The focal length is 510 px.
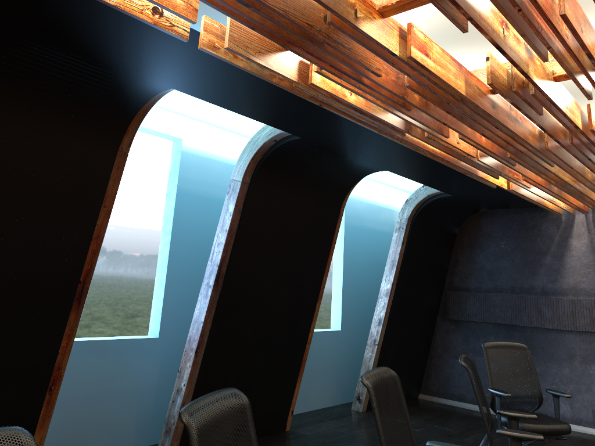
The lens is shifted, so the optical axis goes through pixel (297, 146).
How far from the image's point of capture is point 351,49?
9.26 ft

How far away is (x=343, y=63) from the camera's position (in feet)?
9.48

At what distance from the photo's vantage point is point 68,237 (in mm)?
3887

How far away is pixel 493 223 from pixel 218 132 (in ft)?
15.7

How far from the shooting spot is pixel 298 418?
21.9 feet

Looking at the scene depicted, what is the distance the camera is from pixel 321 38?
2615 mm

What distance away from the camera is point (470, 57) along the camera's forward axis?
4.17 metres

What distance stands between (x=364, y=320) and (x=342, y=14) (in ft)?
22.8

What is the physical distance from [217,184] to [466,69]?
12.6 ft

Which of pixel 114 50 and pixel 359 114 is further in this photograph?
pixel 359 114

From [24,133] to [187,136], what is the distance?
2.64 meters

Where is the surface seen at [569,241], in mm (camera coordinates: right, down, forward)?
(4002, 1401, 7492)

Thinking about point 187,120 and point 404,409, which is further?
point 187,120

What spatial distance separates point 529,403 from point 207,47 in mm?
4906

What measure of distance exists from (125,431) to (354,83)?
428 centimetres

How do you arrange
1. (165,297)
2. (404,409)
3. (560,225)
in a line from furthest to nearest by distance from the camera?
(560,225) → (165,297) → (404,409)

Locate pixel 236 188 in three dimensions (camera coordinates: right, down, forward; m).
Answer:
(-0.61, 0.42, 5.11)

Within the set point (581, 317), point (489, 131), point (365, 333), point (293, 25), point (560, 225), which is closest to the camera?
point (293, 25)

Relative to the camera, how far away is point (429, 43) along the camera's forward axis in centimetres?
295

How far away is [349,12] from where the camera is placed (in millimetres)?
2459

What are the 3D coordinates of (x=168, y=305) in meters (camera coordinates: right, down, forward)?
(-1.42, 1.76, 5.63)

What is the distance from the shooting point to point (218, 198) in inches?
251

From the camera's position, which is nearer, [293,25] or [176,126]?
[293,25]
